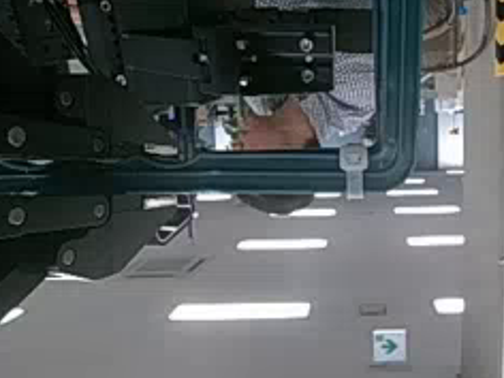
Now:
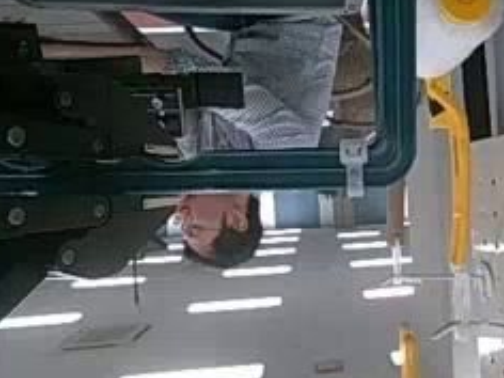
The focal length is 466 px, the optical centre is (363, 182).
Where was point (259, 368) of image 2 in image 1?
[306, 306]
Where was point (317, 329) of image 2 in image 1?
[362, 273]
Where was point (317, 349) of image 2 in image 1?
[362, 291]
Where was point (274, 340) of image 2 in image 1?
[320, 280]
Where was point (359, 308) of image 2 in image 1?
[404, 254]
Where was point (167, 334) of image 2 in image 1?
[219, 268]
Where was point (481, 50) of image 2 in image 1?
out of view
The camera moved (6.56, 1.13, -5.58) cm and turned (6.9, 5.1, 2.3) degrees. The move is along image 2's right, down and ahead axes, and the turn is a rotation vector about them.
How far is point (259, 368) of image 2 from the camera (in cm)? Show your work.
Same point in image 1: (306, 306)
Lens distortion: small
With the camera's turn undone = (306, 306) rotated by (-6.9, -5.1, -2.3) degrees = (267, 374)
Shift in x = 267 - 259 = 8 px, too small to triangulate
Depth by eye ≈ 321.9 cm
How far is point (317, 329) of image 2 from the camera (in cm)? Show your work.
Same point in image 1: (362, 273)
Lens distortion: small
With the camera's turn undone = (362, 273) rotated by (-6.9, -5.1, -2.3) degrees = (325, 334)
Shift in x = 325 - 317 = 8 px, too small to triangulate
Depth by eye ≈ 345.9 cm
